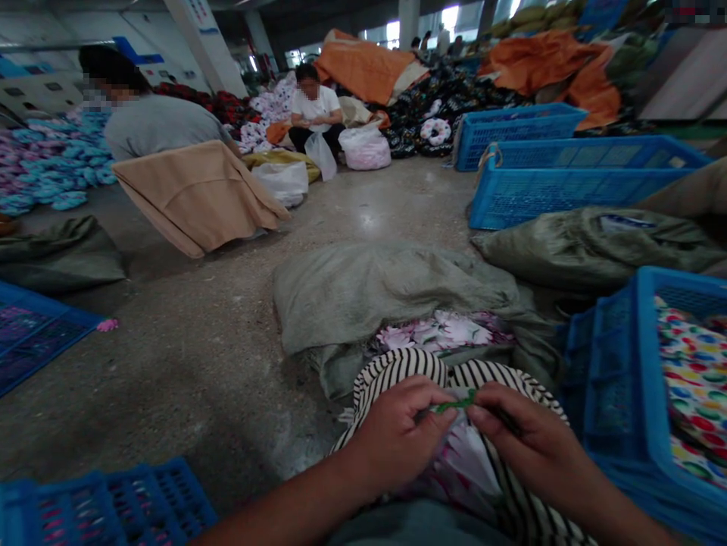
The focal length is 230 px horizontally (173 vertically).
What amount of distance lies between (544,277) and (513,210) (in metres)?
0.539

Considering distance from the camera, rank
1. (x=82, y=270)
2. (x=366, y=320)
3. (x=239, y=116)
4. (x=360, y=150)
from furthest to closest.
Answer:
(x=239, y=116)
(x=360, y=150)
(x=82, y=270)
(x=366, y=320)

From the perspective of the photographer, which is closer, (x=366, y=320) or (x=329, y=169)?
(x=366, y=320)

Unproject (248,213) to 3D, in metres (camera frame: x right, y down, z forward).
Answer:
(-0.595, -0.408, 1.146)

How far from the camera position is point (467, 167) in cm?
183.5

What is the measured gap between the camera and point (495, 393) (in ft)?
0.705

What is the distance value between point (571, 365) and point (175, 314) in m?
1.419

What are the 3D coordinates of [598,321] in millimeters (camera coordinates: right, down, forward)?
(556, 150, 590)

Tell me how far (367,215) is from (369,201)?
0.240 meters

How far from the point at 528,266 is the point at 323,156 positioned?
181.9cm

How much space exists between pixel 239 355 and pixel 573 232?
4.147ft

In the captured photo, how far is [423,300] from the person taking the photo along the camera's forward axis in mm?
755

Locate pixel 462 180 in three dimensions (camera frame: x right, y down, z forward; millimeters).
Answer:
(746, -940, 1778)

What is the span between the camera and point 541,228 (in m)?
0.839

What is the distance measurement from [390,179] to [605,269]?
167.5 cm

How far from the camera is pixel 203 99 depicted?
2.660 m

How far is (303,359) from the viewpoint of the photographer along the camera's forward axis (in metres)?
0.663

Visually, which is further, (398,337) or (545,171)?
(545,171)

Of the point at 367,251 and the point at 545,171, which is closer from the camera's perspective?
the point at 367,251

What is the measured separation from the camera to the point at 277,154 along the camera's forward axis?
1698 millimetres

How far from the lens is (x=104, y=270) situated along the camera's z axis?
1149 millimetres

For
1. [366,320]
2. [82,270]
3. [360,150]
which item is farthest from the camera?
[360,150]

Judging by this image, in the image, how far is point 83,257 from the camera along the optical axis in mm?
1163
